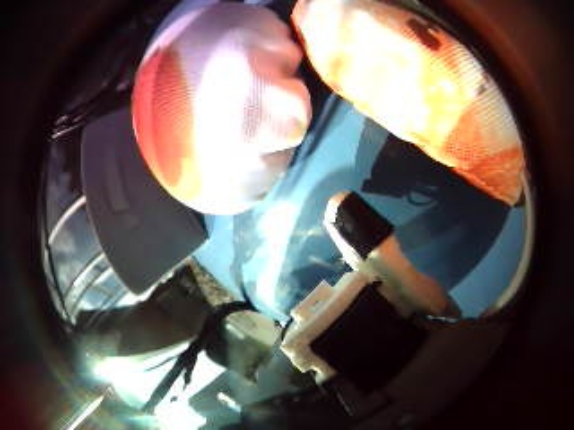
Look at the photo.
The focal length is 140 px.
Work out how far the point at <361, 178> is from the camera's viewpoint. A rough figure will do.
3 inches or so.
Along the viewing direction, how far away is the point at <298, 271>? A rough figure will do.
I'd estimate 5 inches.
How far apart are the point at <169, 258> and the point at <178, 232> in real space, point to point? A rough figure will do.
That's roughly 2 inches.
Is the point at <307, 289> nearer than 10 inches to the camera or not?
yes
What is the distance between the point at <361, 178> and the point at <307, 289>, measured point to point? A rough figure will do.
Around 5 inches.
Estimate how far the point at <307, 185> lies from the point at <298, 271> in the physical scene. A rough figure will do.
Best guess: 4 inches.
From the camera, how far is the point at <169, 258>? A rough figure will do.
Roughly 6 inches.
